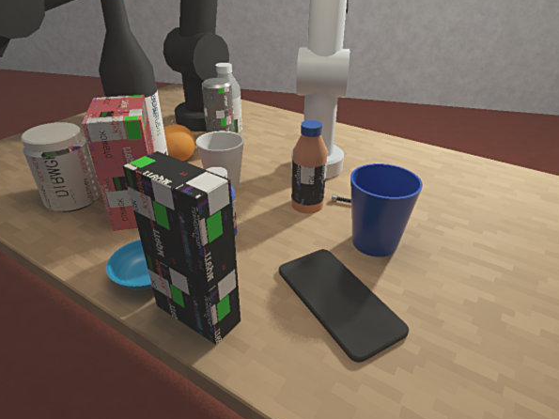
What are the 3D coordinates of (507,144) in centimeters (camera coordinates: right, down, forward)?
(144.9, -41.4, 248.2)

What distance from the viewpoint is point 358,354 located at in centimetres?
38.6

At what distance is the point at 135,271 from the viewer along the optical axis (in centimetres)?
49.1

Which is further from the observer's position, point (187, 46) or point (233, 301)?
point (187, 46)

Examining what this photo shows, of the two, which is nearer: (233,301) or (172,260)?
(172,260)

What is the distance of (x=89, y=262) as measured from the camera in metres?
0.51

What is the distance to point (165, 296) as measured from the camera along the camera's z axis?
0.42 metres

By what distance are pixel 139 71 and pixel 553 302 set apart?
24.10 inches

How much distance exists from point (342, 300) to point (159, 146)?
38.6cm

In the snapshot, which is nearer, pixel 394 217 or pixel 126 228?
pixel 394 217

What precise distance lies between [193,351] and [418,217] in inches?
15.07

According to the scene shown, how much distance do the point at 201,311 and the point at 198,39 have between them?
57.4 centimetres

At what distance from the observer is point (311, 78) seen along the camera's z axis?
0.60m

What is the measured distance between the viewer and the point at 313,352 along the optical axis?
397 millimetres

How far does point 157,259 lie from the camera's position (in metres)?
0.39

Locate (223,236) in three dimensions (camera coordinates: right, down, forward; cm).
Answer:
(-5.0, 2.4, 35.0)

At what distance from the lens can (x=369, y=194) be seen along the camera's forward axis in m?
0.46

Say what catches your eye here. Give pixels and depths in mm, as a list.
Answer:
- cup (379, 212): 471 mm
- can (218, 104): 712 mm
- jar (61, 166): 560 mm
- phone (344, 304): 440 mm
